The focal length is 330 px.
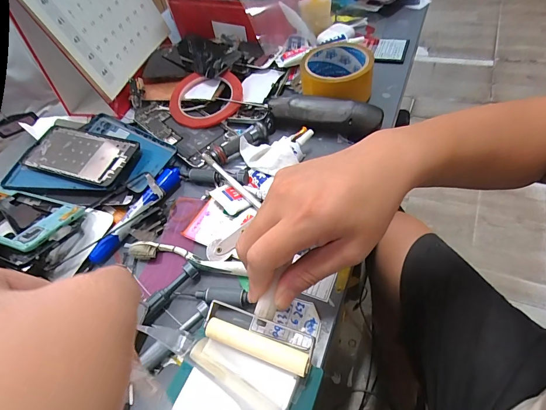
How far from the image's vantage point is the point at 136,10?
0.54 metres

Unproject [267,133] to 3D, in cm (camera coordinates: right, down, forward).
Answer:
(-0.7, -9.2, 42.6)

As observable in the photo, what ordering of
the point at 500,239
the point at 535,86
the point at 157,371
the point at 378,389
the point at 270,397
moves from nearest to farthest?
the point at 270,397 < the point at 157,371 < the point at 378,389 < the point at 500,239 < the point at 535,86

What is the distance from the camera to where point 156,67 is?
21.95 inches

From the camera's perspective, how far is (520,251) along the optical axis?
104.2 cm

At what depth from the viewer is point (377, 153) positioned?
0.806 feet

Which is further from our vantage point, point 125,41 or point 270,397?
point 125,41

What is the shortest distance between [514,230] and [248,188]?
106.8 centimetres

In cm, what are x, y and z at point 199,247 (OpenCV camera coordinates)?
(-7.7, 4.5, 34.8)

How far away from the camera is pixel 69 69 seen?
0.46 meters

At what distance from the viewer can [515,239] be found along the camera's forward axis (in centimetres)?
105.9

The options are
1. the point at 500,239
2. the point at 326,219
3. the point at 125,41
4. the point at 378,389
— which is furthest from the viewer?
the point at 500,239

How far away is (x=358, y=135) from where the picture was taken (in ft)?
1.32

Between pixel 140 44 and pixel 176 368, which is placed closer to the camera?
pixel 176 368

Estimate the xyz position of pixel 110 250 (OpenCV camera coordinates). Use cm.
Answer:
(-17.5, 4.9, 35.6)

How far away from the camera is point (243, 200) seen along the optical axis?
36.7cm

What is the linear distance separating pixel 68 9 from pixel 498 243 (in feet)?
4.05

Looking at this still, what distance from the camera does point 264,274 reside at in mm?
231

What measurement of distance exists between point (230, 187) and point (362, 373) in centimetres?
77.3

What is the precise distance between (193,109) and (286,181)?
0.31 meters

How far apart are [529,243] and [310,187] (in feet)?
3.76

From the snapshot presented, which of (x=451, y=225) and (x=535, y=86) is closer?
(x=451, y=225)

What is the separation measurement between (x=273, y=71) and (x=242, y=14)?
0.326 feet
